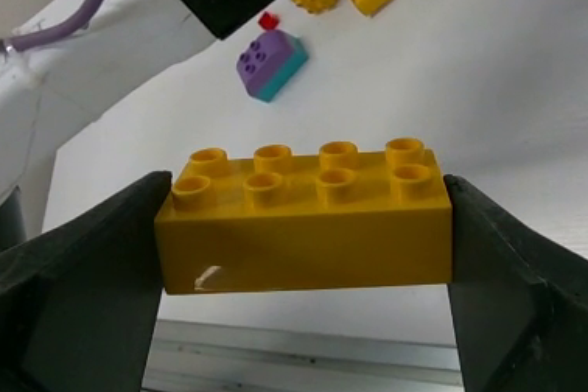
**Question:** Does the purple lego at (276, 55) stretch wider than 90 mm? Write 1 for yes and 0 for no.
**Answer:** 0

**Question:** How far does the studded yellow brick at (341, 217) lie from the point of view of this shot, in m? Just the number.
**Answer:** 0.122

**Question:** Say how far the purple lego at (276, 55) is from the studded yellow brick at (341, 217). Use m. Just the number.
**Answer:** 0.450

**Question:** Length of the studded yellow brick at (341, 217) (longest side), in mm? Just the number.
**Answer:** 60

